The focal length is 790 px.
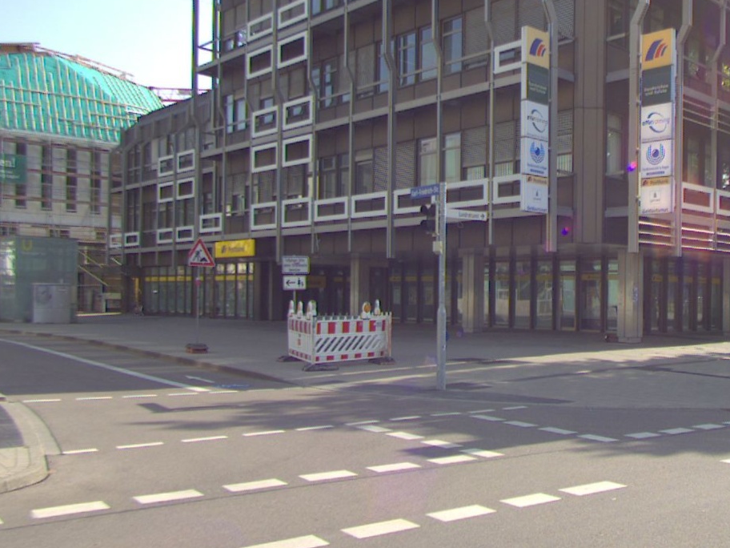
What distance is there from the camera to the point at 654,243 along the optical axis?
2516 cm

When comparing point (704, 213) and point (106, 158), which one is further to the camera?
point (106, 158)

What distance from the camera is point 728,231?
2611 cm

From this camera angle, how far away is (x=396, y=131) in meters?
30.4

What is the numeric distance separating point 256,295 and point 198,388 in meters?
28.6

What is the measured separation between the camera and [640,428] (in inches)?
385

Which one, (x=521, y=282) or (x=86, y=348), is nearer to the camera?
(x=86, y=348)

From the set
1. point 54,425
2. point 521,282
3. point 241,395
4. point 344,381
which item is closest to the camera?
point 54,425

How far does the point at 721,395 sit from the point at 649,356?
6862mm

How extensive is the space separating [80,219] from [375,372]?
5383cm

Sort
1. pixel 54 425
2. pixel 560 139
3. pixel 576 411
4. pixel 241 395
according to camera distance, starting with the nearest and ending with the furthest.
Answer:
1. pixel 54 425
2. pixel 576 411
3. pixel 241 395
4. pixel 560 139

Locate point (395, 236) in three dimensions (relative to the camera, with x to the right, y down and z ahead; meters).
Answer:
(1.23, -1.36, 30.36)

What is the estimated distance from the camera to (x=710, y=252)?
1168 inches

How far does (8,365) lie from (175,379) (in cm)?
472

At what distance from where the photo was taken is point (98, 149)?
65.8m

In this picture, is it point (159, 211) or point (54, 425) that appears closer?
point (54, 425)

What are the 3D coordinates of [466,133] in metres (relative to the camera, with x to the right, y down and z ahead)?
(3.57, -4.71, 27.57)

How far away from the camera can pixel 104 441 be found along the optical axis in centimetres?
919

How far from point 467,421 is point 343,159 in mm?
26016

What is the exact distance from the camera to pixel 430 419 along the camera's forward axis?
414 inches

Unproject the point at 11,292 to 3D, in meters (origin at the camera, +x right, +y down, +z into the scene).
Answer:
(-16.69, 0.90, 41.23)

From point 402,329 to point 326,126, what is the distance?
27.8ft

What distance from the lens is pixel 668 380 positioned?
14849mm
